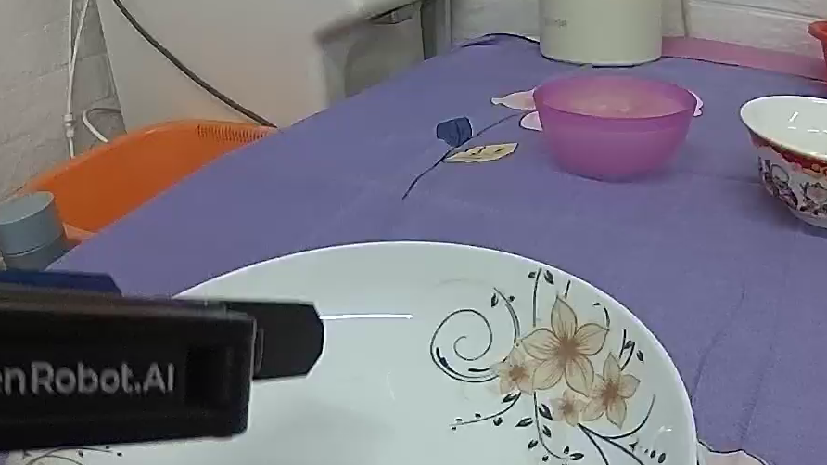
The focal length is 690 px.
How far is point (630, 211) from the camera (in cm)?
36.6
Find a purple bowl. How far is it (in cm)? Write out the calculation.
Position in the image: (614, 125)
Edge pixels: (541, 128), (689, 128)
Apparent size = 689 - 541 = 148 px
Actual size ≈ 8.7 cm
Distance from the camera = focal length * actual size / apparent size = 690 * 8.7 / 148 = 40.6 cm
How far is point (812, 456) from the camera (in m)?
0.21
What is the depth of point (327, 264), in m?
0.19
